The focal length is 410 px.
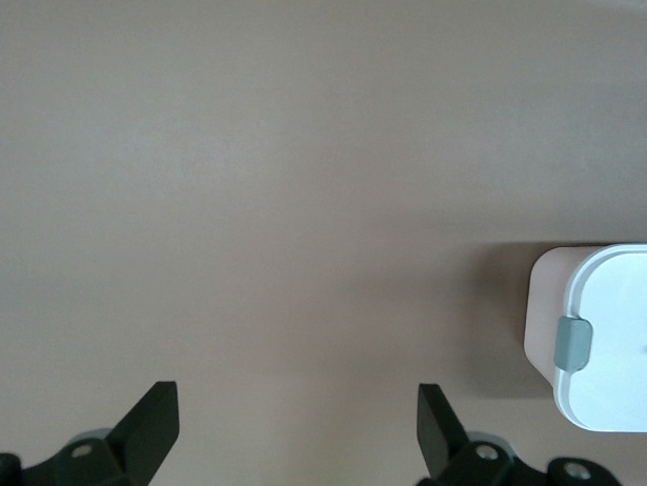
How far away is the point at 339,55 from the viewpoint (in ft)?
1.87

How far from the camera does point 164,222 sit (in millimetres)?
601

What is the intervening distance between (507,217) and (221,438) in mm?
573

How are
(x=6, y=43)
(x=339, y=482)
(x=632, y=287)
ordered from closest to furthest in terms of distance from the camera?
(x=632, y=287) < (x=6, y=43) < (x=339, y=482)

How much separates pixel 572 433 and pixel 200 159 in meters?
0.75

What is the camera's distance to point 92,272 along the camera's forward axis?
2.002 ft

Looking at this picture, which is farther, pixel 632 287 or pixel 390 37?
pixel 390 37

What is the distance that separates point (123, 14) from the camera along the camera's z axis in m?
0.56

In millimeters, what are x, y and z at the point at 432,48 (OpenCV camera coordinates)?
(153, -271, 572)

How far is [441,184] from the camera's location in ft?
1.98

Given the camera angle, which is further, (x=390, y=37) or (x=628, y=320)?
(x=390, y=37)

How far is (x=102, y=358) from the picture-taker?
63.2 centimetres

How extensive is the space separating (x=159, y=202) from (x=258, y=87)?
218 mm

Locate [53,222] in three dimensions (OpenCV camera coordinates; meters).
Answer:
(-0.399, -0.030, 0.597)

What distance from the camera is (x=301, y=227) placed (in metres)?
0.61

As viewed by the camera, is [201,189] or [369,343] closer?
[201,189]

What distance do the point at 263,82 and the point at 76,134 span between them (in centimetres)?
27.7

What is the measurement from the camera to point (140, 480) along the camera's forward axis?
11.9cm

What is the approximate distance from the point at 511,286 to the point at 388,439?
0.32 metres

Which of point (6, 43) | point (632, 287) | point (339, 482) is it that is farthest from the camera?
point (339, 482)

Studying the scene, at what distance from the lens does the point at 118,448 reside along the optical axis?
4.43 inches

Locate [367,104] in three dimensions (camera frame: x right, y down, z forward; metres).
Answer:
(0.063, -0.196, 0.582)

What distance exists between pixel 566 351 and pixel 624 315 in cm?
7.8
